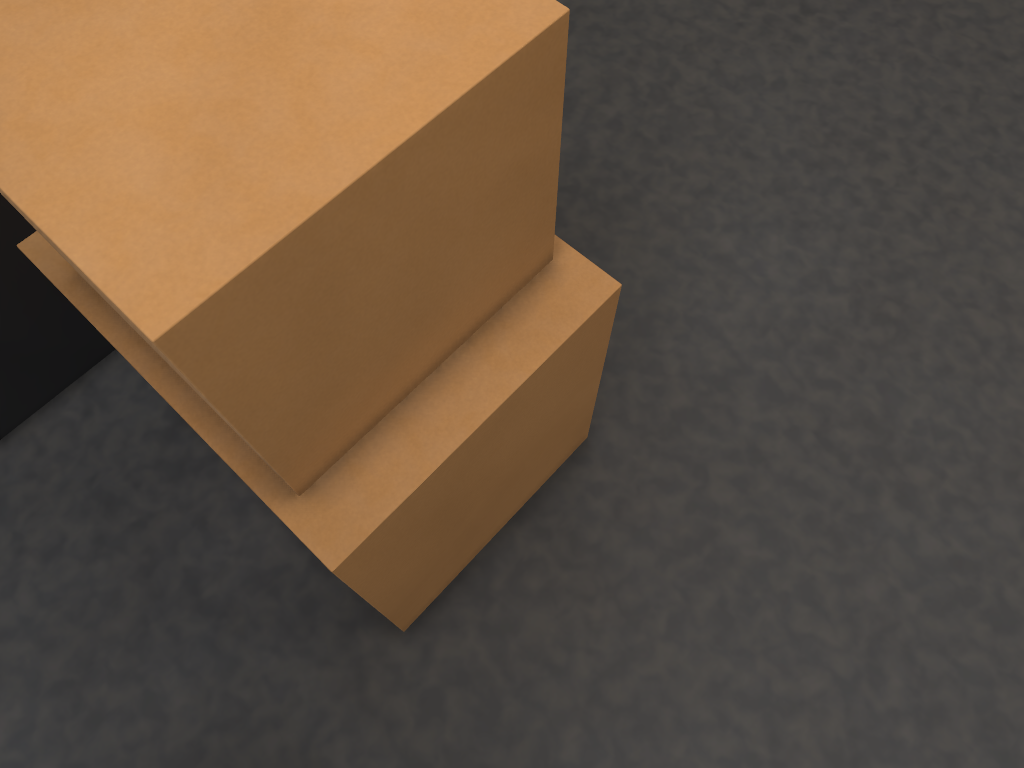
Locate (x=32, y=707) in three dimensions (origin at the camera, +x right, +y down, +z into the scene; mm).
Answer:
(-903, 609, 1432)

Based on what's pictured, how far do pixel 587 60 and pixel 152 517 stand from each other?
1.60m

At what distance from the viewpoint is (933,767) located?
1.37m

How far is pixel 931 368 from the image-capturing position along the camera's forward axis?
170.2cm

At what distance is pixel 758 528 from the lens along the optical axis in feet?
5.11

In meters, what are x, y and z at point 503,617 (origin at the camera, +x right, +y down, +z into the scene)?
(-0.017, 0.458, 1.490)

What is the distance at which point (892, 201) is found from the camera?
1.89 m

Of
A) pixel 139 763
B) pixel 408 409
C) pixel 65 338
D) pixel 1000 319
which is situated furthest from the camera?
pixel 1000 319

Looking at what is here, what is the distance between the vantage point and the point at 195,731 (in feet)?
4.63

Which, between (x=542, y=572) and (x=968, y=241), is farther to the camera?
(x=968, y=241)

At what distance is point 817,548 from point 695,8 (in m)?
1.55

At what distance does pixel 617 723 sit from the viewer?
55.50 inches

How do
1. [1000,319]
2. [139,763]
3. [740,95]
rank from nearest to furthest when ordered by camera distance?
[139,763] → [1000,319] → [740,95]

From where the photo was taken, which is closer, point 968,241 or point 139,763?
point 139,763

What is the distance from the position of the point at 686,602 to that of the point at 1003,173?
138.6 cm

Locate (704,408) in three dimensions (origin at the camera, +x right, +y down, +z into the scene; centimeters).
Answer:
(42.2, 5.4, 166.8)

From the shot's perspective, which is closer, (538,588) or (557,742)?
(557,742)

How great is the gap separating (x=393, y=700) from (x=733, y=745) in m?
0.63

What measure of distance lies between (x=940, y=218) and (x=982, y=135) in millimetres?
311

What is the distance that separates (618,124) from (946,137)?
849mm

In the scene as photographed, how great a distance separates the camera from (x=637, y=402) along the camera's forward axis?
1.68 m

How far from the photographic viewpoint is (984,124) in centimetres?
199.1

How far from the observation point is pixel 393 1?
72.2 centimetres
